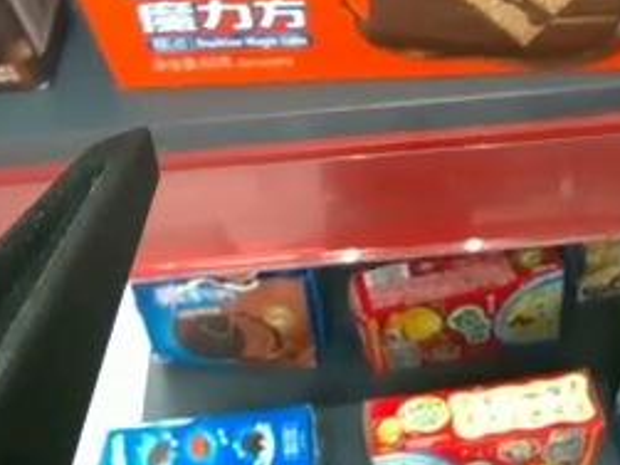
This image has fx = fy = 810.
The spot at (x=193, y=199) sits 23 cm from the camera.
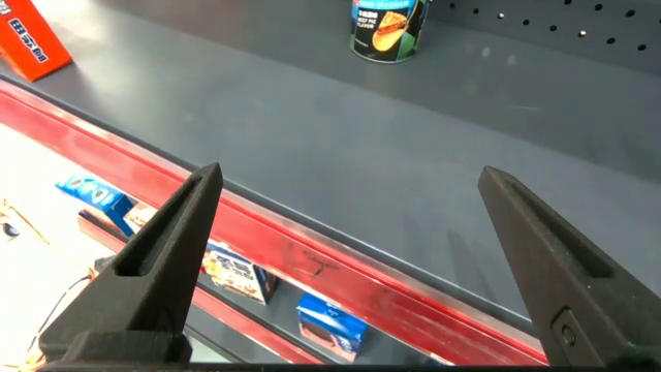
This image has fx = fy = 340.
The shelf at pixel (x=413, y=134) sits 29 cm from the camera.
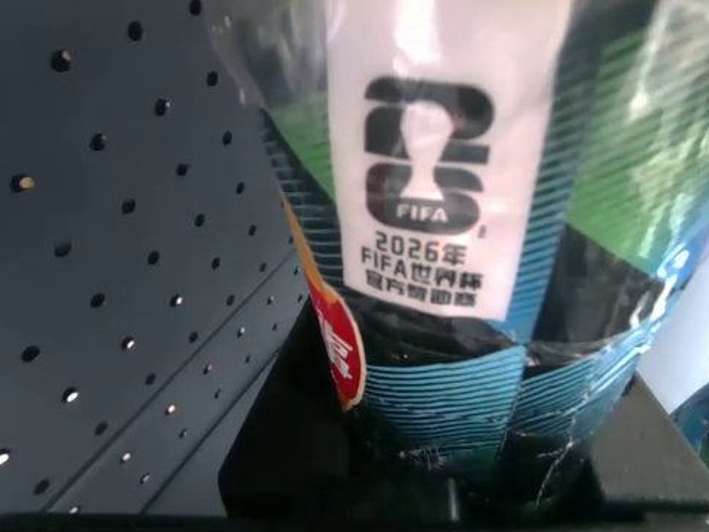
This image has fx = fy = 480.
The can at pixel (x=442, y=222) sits 5 cm from the camera.
